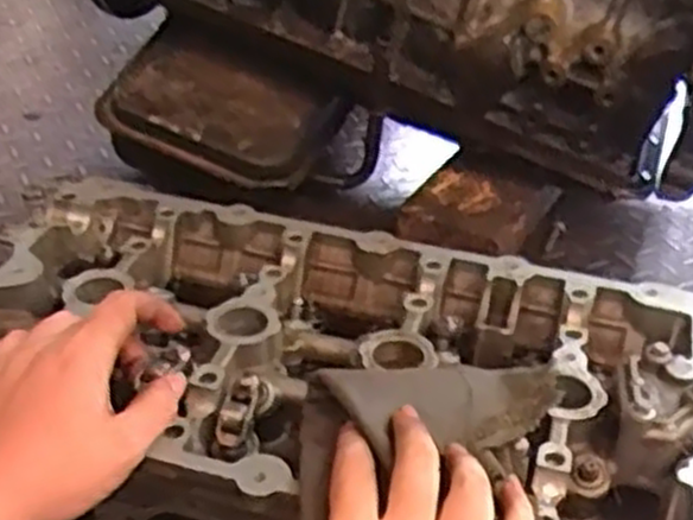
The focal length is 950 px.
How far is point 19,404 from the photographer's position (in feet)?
1.384

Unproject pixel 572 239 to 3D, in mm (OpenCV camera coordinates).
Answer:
(199, -18, 836)

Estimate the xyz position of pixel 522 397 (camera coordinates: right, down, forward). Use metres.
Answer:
(0.092, 0.072, 0.490)

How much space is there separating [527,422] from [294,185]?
0.399 m

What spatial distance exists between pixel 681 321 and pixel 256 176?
388mm

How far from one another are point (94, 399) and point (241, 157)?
1.334ft

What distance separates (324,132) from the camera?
2.725 ft

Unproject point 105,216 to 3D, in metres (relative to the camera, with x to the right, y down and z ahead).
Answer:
(-0.161, -0.028, 0.631)

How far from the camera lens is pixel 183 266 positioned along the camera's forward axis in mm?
639

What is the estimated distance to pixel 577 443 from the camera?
1.599 ft

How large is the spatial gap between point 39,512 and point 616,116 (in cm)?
54.1

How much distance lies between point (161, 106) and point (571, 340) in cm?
42.6

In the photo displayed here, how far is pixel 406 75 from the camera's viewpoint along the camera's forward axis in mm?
777

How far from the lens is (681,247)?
84.1 centimetres

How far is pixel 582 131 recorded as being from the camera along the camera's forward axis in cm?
77.6

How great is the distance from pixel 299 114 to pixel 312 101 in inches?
0.61

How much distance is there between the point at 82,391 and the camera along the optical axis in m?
0.426

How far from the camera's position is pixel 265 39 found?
799 millimetres
